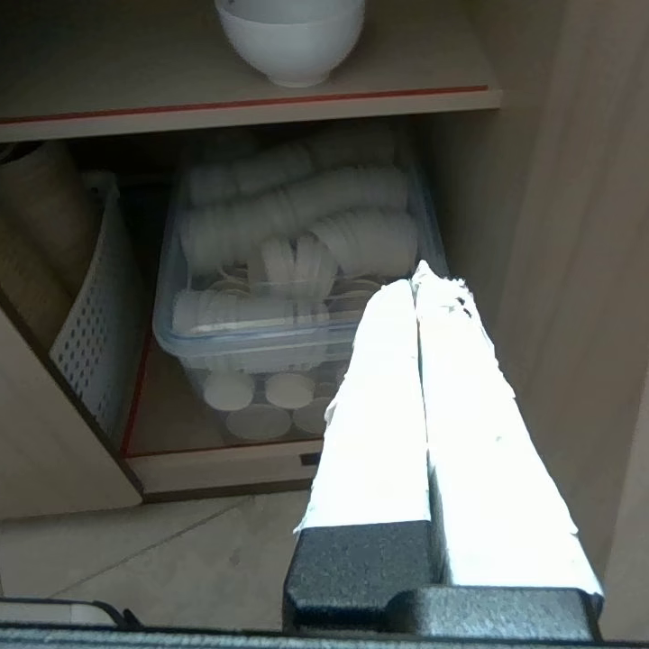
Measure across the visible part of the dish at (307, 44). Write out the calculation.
Actual size: about 9.9 cm
Edges: (230, 44), (356, 44)
Apparent size = 356 - 230 = 126 px
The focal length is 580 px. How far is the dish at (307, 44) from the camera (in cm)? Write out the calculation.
Depth = focal length * actual size / apparent size = 580 * 9.9 / 126 = 45.6 cm
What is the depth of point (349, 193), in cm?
72.2
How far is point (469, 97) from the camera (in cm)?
47.0
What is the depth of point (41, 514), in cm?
71.4
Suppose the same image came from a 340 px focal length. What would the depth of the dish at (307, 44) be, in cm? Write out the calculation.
Depth = focal length * actual size / apparent size = 340 * 9.9 / 126 = 26.7 cm
